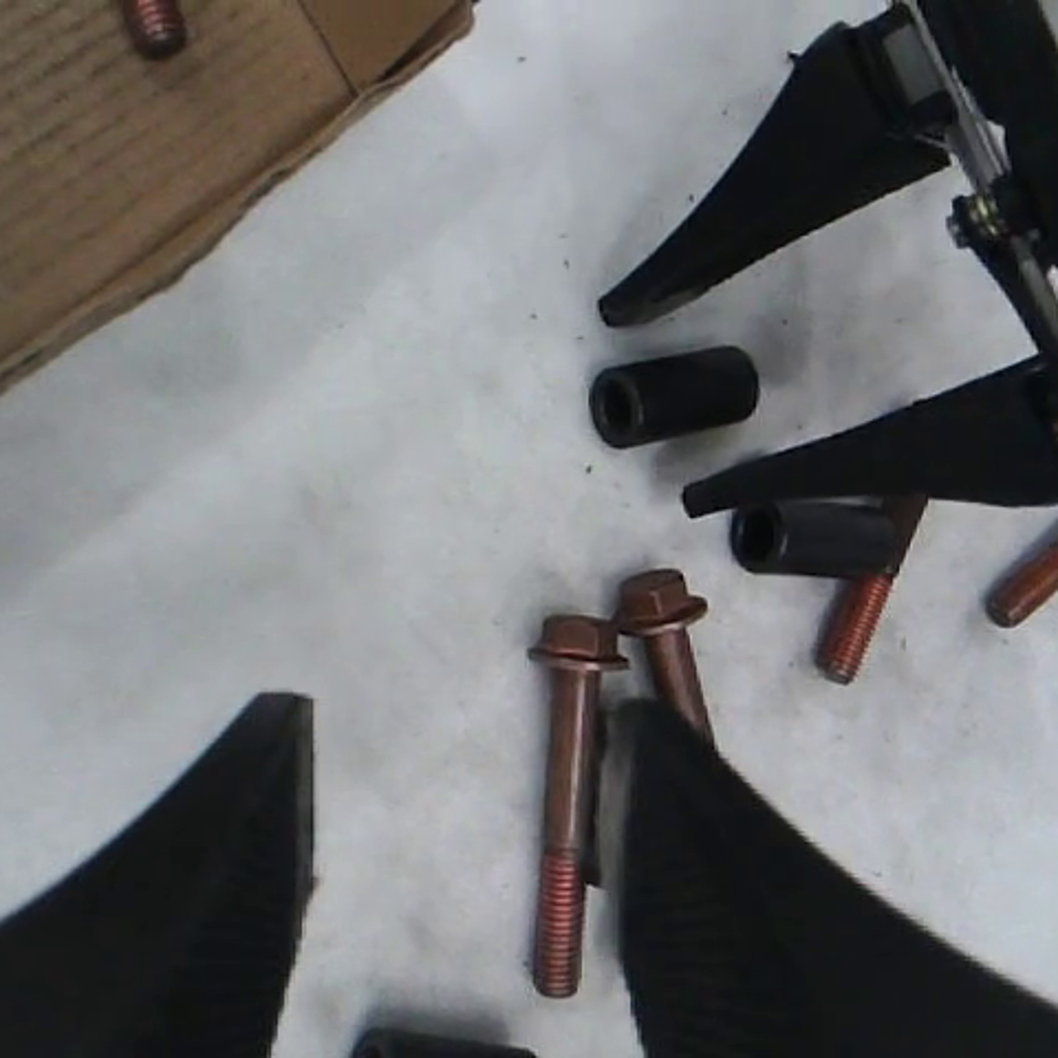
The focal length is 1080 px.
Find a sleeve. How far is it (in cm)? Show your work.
Location: (673, 397)
Opposite edges: (592, 414), (758, 377)
Apparent span = sqrt((758 - 592)^2 + (414 - 377)^2) = 170 px
Real span: about 3.8 cm
Depth = focal length * real span / apparent span = 1080 * 3.8 / 170 = 24.1 cm
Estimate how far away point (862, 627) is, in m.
0.251
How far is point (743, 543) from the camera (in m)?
0.244
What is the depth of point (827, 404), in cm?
26.3
